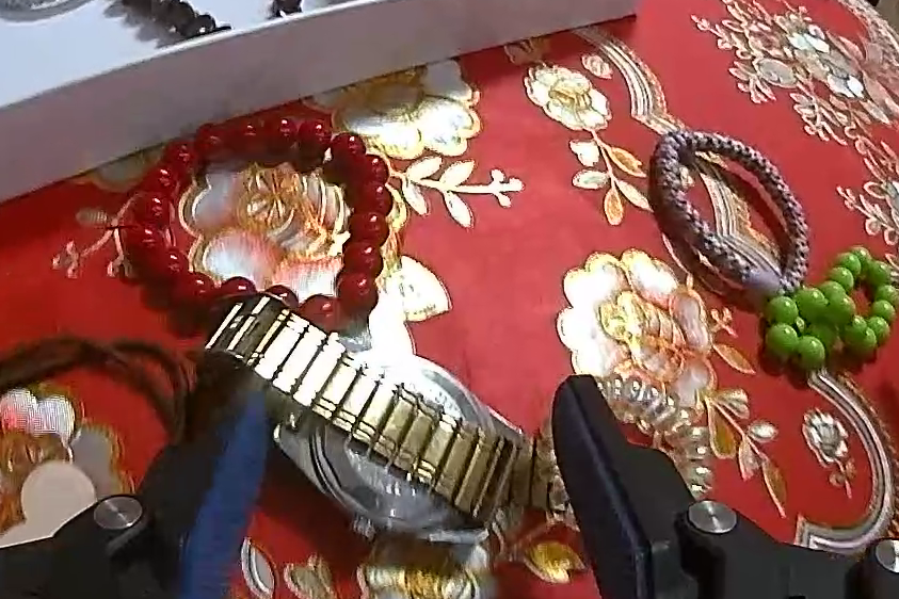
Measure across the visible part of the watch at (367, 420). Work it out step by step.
Physical size ≈ 6.4 cm
Edges: (231, 307), (491, 523)
Apparent size = √((491 − 231)² + (523 − 307)²) = 338 px
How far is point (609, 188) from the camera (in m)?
0.185
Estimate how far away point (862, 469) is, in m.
0.140
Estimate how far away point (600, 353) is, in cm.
15.0
